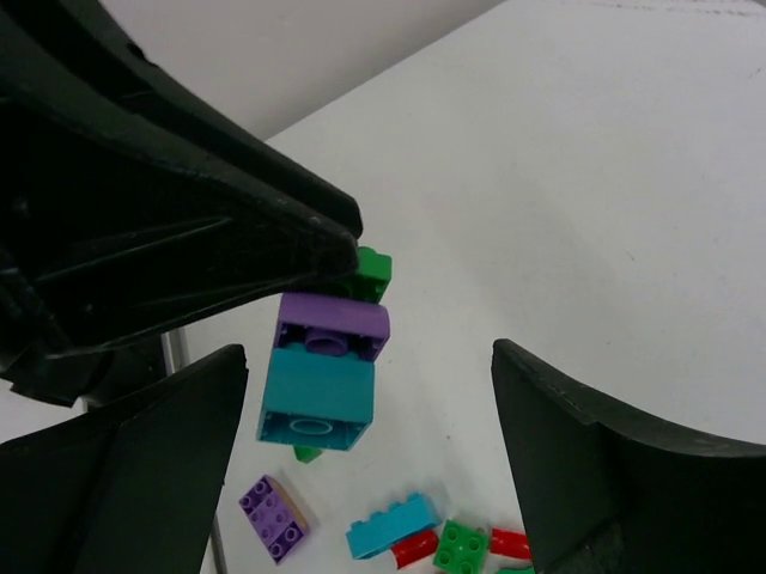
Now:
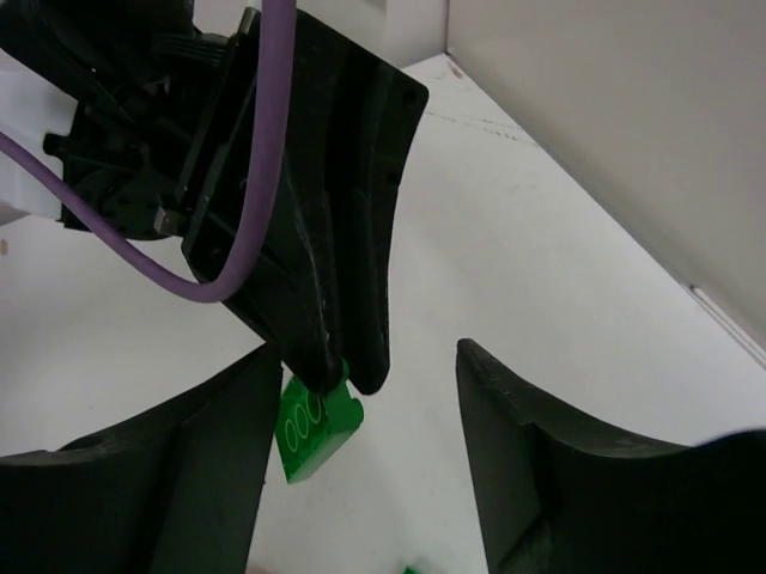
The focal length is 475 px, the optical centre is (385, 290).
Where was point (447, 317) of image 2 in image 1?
[698, 235]
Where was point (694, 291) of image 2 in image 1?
out of view
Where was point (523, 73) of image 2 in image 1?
out of view
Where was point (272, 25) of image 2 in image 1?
moved
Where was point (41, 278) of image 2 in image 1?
hidden
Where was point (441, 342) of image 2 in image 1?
[696, 264]
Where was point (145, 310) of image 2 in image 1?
hidden
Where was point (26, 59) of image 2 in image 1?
out of view
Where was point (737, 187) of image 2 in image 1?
out of view
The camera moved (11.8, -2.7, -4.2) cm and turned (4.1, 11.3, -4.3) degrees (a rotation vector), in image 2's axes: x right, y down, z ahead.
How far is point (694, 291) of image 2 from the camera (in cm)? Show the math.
Match in image 1: out of view, so can't triangulate
Depth ≈ 47.1 cm
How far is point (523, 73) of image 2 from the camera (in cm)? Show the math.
Match in image 1: out of view, so can't triangulate
Depth ≈ 60.4 cm
